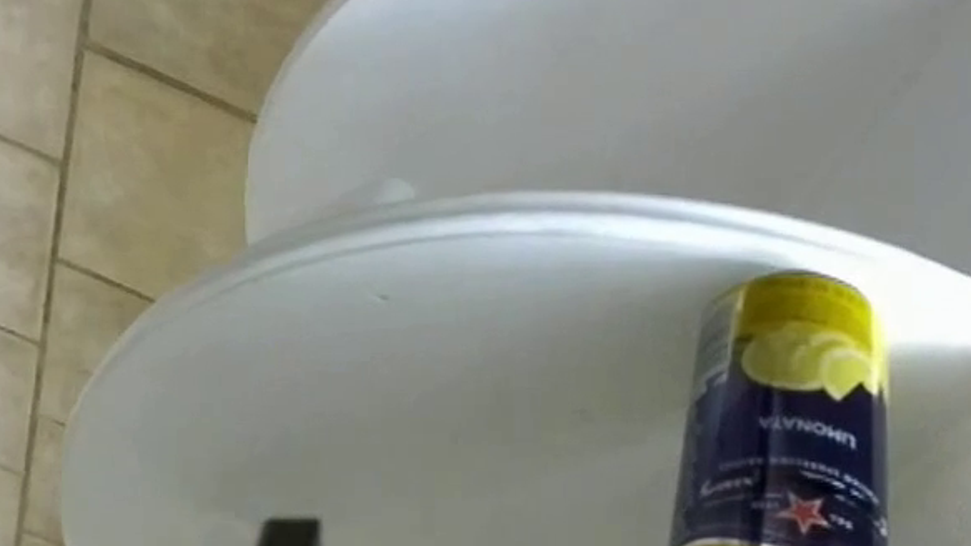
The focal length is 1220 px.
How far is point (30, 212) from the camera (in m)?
1.386
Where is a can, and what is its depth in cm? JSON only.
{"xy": [780, 515], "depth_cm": 31.0}
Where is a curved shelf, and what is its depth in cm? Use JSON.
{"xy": [410, 446], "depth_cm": 48.7}
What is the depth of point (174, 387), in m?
0.499
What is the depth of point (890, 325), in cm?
38.5
